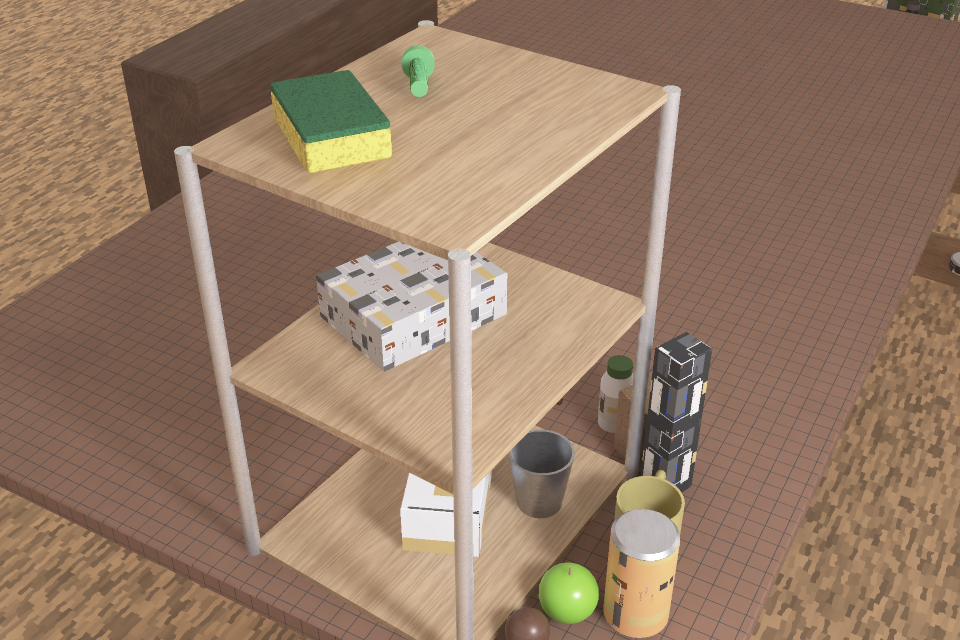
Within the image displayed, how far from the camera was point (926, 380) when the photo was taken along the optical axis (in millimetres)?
2662

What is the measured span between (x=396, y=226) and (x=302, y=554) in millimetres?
503

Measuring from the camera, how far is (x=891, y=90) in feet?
7.056

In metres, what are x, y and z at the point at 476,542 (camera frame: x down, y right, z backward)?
(0.234, -0.004, -1.188)

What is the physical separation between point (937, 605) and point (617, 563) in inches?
51.71

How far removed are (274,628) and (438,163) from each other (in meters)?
1.405

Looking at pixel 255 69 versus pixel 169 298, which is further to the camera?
pixel 255 69

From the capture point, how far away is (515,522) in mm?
1241

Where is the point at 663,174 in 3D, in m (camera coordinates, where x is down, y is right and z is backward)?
(-0.138, 0.174, -1.071)

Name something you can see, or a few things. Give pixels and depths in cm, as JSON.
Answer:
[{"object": "box", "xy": [403, 301], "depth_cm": 108.0}, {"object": "bolt", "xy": [418, 68], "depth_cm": 101.0}]

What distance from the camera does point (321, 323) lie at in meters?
1.139

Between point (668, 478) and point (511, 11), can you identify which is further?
point (511, 11)

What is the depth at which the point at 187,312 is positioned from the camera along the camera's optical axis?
5.165ft

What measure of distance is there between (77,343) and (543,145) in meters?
0.847

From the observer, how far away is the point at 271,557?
3.960ft

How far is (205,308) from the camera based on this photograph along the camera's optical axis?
1.022m

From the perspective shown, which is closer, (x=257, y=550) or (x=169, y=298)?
(x=257, y=550)

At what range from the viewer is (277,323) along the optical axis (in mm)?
1553
